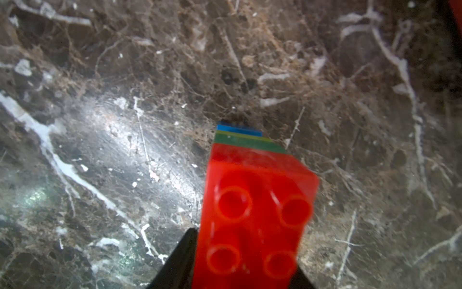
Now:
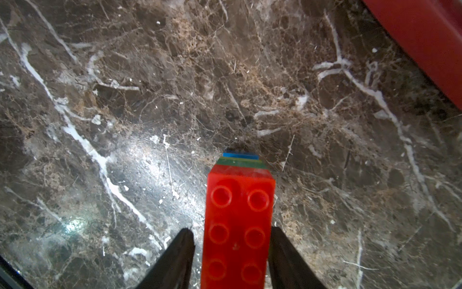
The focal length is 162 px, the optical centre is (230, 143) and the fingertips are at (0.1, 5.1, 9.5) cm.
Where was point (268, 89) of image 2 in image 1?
[279, 43]
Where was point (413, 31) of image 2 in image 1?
out of view
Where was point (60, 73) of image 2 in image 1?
out of view
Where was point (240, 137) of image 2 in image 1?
[239, 107]
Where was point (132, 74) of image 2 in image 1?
out of view
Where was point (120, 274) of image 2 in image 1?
[87, 267]
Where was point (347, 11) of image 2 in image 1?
out of view
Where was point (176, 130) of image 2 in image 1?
[152, 92]
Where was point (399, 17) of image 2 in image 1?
out of view
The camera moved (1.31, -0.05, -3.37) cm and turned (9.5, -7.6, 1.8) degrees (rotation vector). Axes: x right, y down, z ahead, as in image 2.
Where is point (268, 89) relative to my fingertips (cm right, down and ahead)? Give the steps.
In image 1: (279, 43)
Lens distortion: small
With the camera's turn undone = (279, 43) rotated by (-9.5, 7.6, -1.8) degrees = (296, 72)
Parallax in x = 296 - 268 = 28 px
Pixels from centre = 296 - 230 = 66 px
Depth = (focal length * move right - pixels from centre * move ahead) / parallax = (162 * 1.31 - 66 * (-3.37)) / 28 = (212.22 - (-222.42)) / 28 = 434.64 / 28 = 15.5 cm
Right of the camera ≈ 3.7 cm
Down from the camera ≈ -4.9 cm
Offset = (right, down, depth) - fingertips = (3.7, -4.9, 15.5) - (0.1, 5.1, 9.5) = (3.6, -10.0, 6.0) cm
Between the fingers? no
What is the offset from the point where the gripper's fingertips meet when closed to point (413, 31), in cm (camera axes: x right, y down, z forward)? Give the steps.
In image 1: out of view, so can't triangulate
Depth by eye ≈ 12.1 cm
Right of the camera ≈ 13.8 cm
Down from the camera ≈ -7.8 cm
Offset = (right, down, depth) - fingertips = (13.8, -7.8, 12.1) - (0.1, 5.1, 9.5) = (13.7, -12.9, 2.6) cm
Between the fingers? no
